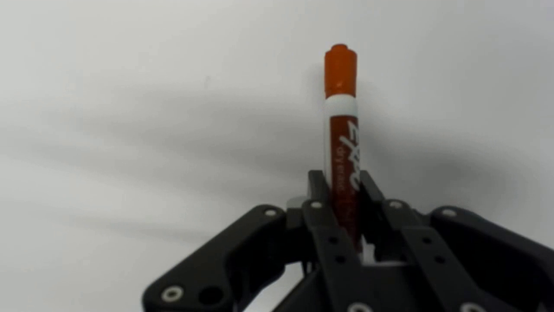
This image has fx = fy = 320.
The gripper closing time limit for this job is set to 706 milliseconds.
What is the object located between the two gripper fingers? It is an Expo dry-erase marker.
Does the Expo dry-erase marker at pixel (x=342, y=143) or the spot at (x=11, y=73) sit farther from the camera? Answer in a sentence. That's the spot at (x=11, y=73).
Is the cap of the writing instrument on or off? The cap is on.
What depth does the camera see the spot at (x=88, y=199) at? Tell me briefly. Estimated at 22.4 centimetres.
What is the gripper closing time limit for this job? The gripper closing time limit is 706 milliseconds.
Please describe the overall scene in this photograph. A black robotic gripper extends from the bottom of the view, with a capped orange-red Expo dry-erase marker between its fingers. The background is a plain, pale surface with soft, blurred shadows across it.
